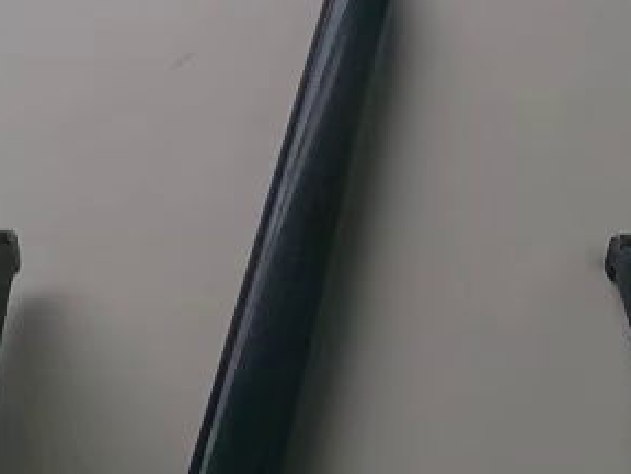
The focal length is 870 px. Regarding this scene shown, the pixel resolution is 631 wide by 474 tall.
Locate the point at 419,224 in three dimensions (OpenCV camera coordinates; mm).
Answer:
(13, -2, 110)

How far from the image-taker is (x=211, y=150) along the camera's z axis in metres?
0.11

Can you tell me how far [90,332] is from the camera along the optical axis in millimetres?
102

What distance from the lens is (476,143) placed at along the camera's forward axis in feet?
0.38

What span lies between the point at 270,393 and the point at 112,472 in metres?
0.02

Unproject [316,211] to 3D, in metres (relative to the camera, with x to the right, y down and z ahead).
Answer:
(0.000, -0.003, 0.102)

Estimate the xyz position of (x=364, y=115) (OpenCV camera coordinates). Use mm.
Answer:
(6, -16, 111)

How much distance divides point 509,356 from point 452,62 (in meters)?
0.04

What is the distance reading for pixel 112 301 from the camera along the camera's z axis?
0.339 ft

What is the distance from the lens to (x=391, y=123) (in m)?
0.12

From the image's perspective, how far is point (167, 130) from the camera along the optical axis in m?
0.12

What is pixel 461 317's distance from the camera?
0.10m

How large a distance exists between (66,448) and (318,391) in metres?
0.03

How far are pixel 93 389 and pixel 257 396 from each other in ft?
0.07

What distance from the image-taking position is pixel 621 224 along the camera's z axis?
0.11 meters

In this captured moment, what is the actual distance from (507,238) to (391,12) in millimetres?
35

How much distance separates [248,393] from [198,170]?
3.4 centimetres

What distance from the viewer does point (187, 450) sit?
0.10 meters
